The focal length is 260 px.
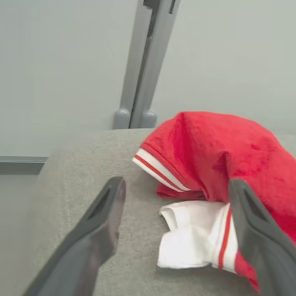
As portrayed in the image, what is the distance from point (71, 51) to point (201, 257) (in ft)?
1.612

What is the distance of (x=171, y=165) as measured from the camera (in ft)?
0.782

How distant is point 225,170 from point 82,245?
16.8 cm

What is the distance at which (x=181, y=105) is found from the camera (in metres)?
0.691

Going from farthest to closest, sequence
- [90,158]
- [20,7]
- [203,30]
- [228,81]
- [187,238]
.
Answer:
[228,81]
[203,30]
[20,7]
[90,158]
[187,238]

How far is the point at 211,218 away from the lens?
0.722 feet

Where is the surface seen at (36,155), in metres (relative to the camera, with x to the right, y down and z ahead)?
(-0.280, 0.020, 0.679)

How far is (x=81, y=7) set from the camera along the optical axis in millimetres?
502

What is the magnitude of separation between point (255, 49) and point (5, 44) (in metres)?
0.549

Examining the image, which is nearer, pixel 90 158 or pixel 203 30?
pixel 90 158

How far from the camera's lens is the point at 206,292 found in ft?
0.641

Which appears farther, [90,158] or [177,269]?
[90,158]

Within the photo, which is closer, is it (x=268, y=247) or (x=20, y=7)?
(x=268, y=247)

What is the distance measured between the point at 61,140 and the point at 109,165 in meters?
0.402

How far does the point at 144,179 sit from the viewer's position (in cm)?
28.9

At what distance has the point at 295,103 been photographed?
0.780m

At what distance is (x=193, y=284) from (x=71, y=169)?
0.619ft

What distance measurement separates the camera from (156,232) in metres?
0.236

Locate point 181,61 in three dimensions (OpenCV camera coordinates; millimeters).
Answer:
(79, -202, 615)

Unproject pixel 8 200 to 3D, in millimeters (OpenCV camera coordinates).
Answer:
(-331, 127, 634)

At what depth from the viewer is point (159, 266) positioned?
0.654 feet

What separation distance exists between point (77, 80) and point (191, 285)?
1.637 feet

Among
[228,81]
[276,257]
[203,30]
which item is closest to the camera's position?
[276,257]
